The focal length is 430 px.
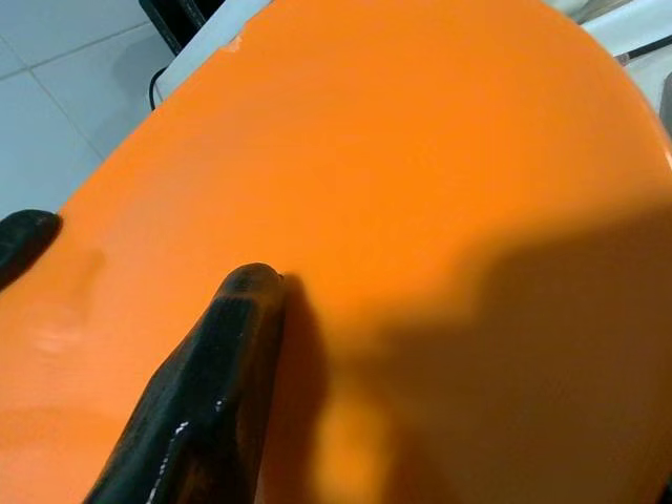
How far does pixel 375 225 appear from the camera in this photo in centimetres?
10.4

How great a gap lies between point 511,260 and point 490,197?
0.01 meters

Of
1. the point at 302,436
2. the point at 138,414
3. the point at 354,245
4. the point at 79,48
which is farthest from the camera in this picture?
the point at 79,48

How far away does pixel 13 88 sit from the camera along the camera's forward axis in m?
0.59

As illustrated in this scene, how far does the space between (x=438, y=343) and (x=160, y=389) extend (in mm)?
50

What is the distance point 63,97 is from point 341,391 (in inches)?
28.73

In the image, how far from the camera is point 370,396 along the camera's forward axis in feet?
0.27

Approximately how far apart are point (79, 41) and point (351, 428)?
782 millimetres

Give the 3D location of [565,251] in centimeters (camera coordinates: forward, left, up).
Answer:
(7.5, -4.2, -0.1)

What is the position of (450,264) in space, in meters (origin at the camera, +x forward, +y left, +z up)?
(0.088, -0.024, -0.003)

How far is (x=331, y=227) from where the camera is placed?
11.1 centimetres

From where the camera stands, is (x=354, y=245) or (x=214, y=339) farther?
(x=354, y=245)

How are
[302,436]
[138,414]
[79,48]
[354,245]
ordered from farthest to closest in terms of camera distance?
[79,48] > [354,245] > [302,436] > [138,414]

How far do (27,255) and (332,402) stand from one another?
0.598 feet

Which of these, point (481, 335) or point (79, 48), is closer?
point (481, 335)

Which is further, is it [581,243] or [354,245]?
[354,245]

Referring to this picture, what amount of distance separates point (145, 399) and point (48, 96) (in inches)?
28.61

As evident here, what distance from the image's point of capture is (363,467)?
77 mm

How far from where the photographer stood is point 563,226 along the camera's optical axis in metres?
0.08

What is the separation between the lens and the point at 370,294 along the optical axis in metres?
0.10

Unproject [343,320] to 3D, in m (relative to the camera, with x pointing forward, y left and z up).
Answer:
(0.095, -0.002, -0.017)

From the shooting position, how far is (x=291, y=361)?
93 millimetres

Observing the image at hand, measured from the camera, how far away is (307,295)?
104 millimetres
